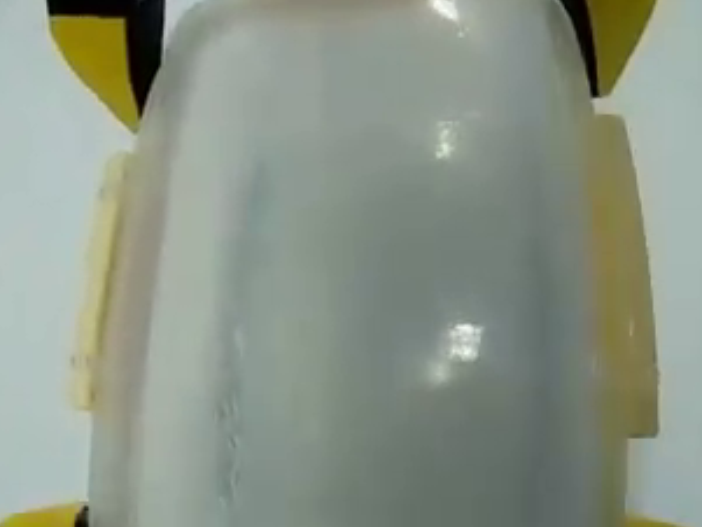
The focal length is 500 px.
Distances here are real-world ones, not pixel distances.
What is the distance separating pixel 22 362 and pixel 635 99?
0.293 meters

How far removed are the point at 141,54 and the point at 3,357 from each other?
18.3cm

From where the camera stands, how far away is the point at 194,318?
0.312 feet

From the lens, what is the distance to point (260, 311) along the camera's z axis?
0.308ft

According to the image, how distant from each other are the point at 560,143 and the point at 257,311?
0.226ft

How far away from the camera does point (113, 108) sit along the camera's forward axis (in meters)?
0.114

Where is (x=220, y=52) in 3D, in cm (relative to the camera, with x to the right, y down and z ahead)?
(-3.3, -5.3, 11.4)

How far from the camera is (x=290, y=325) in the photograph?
9.2 centimetres

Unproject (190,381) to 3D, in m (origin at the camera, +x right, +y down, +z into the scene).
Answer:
(-0.031, 0.023, 0.091)

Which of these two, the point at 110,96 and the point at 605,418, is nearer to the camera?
the point at 605,418

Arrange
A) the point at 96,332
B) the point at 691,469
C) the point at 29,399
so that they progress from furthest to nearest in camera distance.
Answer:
1. the point at 29,399
2. the point at 691,469
3. the point at 96,332

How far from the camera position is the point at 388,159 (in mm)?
98

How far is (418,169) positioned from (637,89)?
13.5 cm

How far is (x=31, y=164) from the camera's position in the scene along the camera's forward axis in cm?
23.0

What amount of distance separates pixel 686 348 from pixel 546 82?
0.106 m

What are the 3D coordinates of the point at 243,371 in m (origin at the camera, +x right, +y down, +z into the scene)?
(-0.020, 0.020, 0.090)

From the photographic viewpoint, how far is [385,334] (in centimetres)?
8.8

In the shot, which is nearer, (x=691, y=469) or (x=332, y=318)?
(x=332, y=318)

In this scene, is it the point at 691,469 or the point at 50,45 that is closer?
the point at 691,469

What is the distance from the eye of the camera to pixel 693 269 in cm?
14.3

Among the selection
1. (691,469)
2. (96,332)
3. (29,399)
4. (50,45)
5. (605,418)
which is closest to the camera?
(605,418)

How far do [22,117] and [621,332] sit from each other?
32.0 cm

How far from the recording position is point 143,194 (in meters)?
0.104
